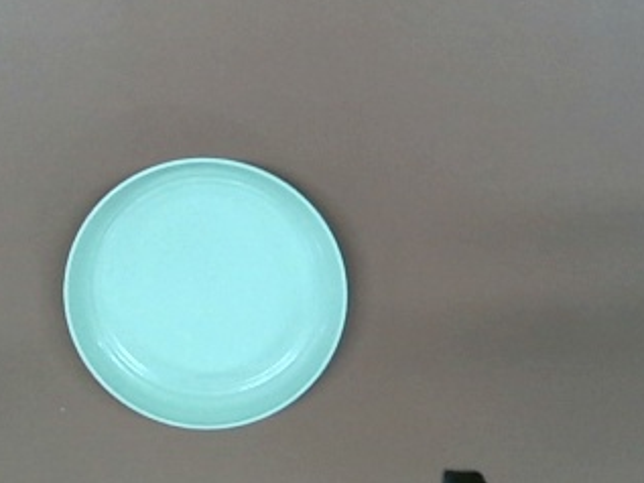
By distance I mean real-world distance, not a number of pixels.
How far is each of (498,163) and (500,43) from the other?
8.4 cm

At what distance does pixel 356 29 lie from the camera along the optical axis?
538mm

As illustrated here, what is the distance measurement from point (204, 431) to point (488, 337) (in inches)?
8.88

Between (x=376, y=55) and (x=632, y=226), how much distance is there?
0.224 meters

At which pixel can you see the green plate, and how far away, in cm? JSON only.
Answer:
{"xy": [206, 297], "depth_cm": 57.2}

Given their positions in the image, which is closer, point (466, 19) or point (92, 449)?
point (466, 19)

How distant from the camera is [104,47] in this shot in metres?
0.530

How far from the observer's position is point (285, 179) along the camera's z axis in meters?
0.560

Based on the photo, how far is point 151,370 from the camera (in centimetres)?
58.0

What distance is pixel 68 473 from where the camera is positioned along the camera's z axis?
60.5 cm

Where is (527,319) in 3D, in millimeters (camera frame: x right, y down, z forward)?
(151, 57, 596)

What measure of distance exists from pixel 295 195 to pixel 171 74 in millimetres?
121

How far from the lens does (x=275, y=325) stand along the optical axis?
57.9 centimetres

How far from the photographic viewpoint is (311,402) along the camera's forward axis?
60.2 centimetres

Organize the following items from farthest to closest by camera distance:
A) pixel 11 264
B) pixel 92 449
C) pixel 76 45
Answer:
pixel 92 449 → pixel 11 264 → pixel 76 45

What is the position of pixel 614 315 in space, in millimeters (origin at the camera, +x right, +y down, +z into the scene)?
(216, 54, 599)

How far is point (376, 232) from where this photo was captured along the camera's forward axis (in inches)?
22.56

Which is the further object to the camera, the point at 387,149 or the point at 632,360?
the point at 632,360
